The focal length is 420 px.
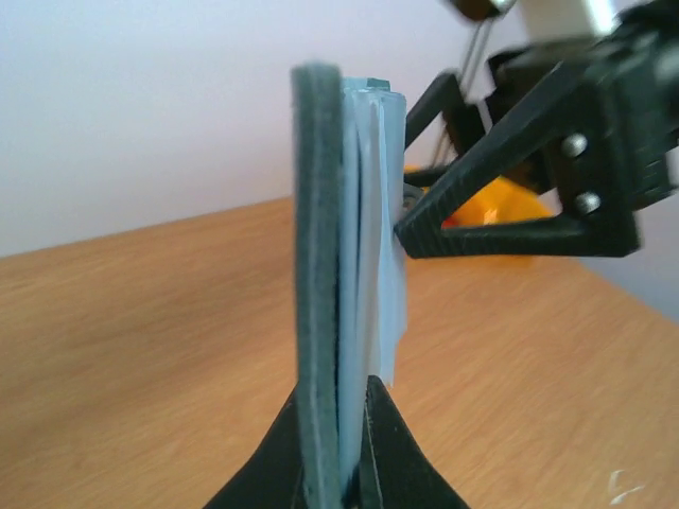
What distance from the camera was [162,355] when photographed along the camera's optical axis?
1.484ft

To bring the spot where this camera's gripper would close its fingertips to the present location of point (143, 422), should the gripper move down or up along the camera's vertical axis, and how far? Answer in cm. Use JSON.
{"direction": "down", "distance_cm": 12.8}

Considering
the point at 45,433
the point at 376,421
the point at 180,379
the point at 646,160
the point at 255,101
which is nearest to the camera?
the point at 376,421

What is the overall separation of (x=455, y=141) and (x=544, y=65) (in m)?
0.083

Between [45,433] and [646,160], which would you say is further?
[45,433]

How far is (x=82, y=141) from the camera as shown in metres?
0.515

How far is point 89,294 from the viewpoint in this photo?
0.505 meters

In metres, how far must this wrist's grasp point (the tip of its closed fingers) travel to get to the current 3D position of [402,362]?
0.426

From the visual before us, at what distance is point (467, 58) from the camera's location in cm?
85.3

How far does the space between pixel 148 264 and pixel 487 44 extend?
29.86 inches

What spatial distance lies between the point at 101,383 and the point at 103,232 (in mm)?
262

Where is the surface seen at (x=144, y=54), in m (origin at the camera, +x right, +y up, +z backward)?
(-0.234, 0.241, -0.503)

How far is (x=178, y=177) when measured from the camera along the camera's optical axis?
24.45 inches

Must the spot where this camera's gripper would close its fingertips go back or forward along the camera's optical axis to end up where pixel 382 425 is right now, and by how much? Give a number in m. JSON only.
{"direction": "back", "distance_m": 0.026}

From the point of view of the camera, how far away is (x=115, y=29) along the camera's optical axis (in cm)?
47.0

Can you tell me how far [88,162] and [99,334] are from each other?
0.743ft

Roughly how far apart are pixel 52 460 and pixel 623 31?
1.571ft

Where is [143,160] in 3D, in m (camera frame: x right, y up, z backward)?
(-0.268, 0.126, -0.575)

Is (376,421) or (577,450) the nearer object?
(376,421)

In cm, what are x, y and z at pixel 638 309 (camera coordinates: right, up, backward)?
(49.3, -9.4, -67.1)

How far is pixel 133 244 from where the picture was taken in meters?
0.592

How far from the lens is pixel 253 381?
44.5cm

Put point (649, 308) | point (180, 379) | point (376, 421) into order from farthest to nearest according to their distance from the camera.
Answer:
point (649, 308), point (180, 379), point (376, 421)

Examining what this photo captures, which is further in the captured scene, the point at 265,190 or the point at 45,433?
the point at 265,190

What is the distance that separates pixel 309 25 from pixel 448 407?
0.558 m

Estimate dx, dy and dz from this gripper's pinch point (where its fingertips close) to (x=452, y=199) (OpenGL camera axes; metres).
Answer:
(0.040, 0.052, -0.051)

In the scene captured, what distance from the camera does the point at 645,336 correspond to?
2.028 ft
